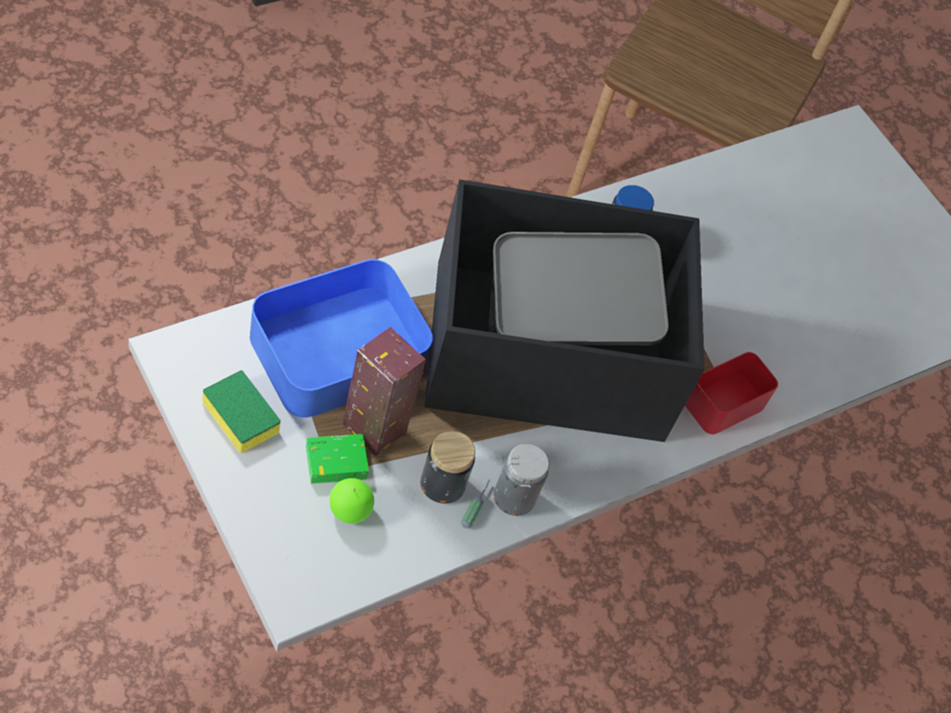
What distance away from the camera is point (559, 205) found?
243.3cm

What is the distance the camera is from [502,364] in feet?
7.549

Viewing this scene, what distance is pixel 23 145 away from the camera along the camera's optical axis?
3.634 metres

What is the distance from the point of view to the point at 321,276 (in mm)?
2427

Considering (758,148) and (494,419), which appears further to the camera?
(758,148)

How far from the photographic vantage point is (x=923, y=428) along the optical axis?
363.7cm

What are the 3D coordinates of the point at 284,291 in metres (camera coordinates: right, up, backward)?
(-0.307, 0.104, -2.412)

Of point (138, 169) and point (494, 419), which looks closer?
point (494, 419)

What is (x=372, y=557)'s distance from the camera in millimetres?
2252

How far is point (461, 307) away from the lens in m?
2.537

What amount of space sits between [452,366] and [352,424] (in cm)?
18.5

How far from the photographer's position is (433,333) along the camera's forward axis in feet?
8.029

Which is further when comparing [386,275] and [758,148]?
[758,148]

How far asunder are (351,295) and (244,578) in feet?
1.785

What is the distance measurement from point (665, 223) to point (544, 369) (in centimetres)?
34.7

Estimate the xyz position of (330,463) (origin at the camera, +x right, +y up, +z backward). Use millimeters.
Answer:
(-223, -165, -2296)

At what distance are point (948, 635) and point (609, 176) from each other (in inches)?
56.12

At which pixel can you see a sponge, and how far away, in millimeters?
(241, 411), 2310 millimeters
